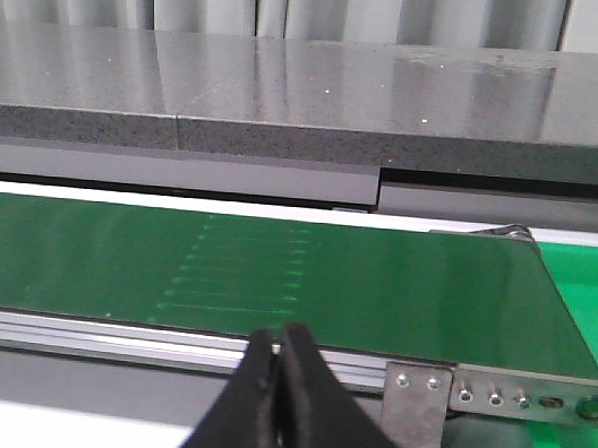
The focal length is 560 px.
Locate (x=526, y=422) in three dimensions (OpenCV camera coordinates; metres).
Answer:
(0.123, 0.108, 0.313)

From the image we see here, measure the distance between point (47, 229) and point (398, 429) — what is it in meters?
0.279

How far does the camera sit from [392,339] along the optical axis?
0.309 meters

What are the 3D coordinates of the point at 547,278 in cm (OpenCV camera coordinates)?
(16.3, 3.6, 37.7)

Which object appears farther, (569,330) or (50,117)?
(50,117)

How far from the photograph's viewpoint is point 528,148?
557mm

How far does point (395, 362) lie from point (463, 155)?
32.6cm

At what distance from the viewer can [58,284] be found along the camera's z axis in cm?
34.1

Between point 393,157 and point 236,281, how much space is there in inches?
11.13

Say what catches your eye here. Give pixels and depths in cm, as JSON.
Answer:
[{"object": "green conveyor belt", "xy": [85, 253], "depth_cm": 37.4}]

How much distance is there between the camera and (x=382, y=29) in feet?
3.876

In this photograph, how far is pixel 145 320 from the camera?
31.3cm

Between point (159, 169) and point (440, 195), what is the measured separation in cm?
31.4

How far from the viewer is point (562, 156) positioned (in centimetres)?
55.6

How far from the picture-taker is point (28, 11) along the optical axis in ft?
4.134

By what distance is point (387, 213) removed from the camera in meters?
0.627

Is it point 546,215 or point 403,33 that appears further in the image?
point 403,33

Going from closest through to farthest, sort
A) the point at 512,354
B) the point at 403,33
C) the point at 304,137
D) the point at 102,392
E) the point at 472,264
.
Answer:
the point at 512,354, the point at 102,392, the point at 472,264, the point at 304,137, the point at 403,33
